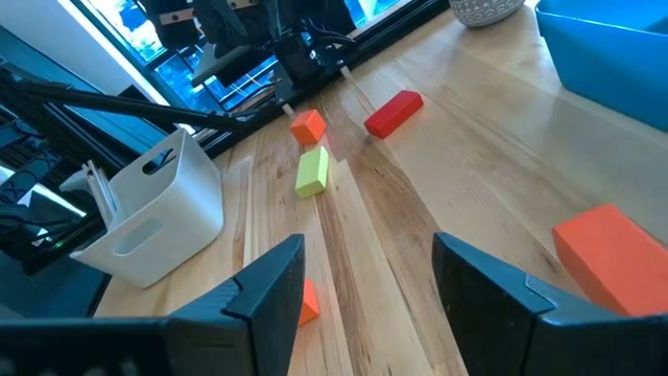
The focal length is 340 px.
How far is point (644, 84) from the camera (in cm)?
19.2
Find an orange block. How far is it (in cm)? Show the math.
Location: (307, 128)
Edges: (297, 139), (320, 116)
Apparent size = sqrt((320 - 297)^2 + (139 - 116)^2) = 33 px
True size ≈ 4.2 cm
Depth = focal length * true size / apparent size = 340 * 4.2 / 33 = 43.3 cm
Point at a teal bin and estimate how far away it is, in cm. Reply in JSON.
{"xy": [603, 34], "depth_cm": 19.7}
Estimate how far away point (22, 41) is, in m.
2.377
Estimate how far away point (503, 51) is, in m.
0.348
